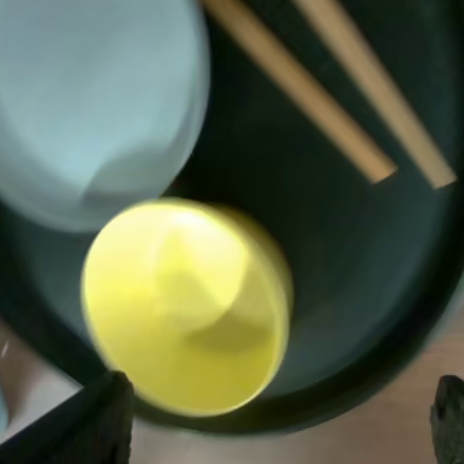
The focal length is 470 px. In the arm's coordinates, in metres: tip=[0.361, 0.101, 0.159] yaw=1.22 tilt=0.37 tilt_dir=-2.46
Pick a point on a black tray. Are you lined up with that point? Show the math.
Black tray: pixel (377, 241)
Where the gripper would land: (378, 224)
Gap right in the image: about 0.000 m
Gap up in the image: about -0.009 m
Image right, in the arm's axes = (cos(yaw), sin(yaw)) = (cos(1.22), sin(1.22)) = (0.344, 0.939)
Image up, in the arm's axes = (-sin(yaw), cos(yaw)) = (-0.939, 0.344)
Move = gap right * image right + gap up * image up = 0.000 * (0.344, 0.939) + (-0.009) * (-0.939, 0.344) = (0.008, -0.003) m
Target = tip + move = (0.361, 0.101) + (0.008, -0.003) = (0.369, 0.098) m
Distance to move = sqrt(0.008^2 + (-0.003)^2) = 0.009 m
Lined up (within 0.02 m)? 0.009 < 0.02, so yes
